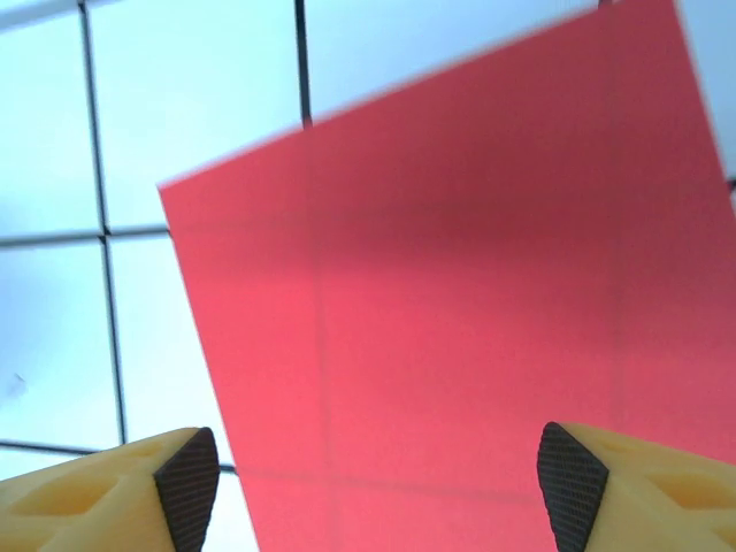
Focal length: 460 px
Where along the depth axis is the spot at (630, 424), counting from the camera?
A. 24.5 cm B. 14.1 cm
B.
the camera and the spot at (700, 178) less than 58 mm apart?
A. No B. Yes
A.
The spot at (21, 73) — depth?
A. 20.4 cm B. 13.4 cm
A.
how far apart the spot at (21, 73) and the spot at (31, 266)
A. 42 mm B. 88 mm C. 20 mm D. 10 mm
B.
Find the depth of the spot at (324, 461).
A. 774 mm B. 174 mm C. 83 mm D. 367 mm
B.
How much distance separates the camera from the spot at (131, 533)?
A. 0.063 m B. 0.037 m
A.
